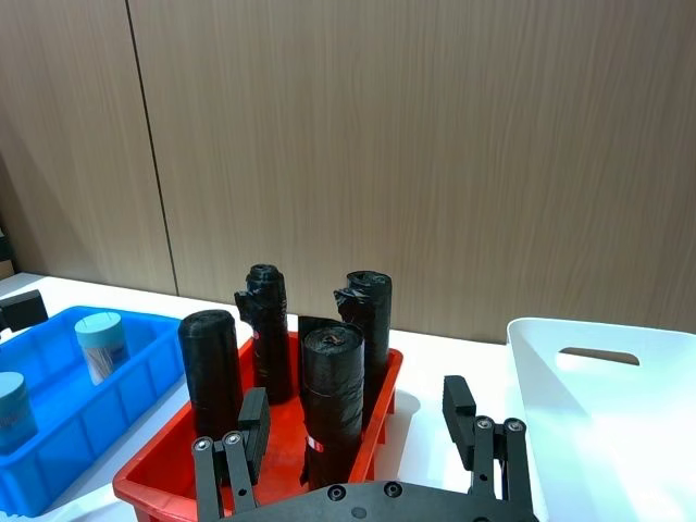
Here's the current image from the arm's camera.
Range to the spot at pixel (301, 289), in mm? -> 688
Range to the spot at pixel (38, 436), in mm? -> 356
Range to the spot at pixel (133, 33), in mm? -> 618
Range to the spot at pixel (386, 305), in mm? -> 415
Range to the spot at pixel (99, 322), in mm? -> 508
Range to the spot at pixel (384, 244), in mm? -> 616
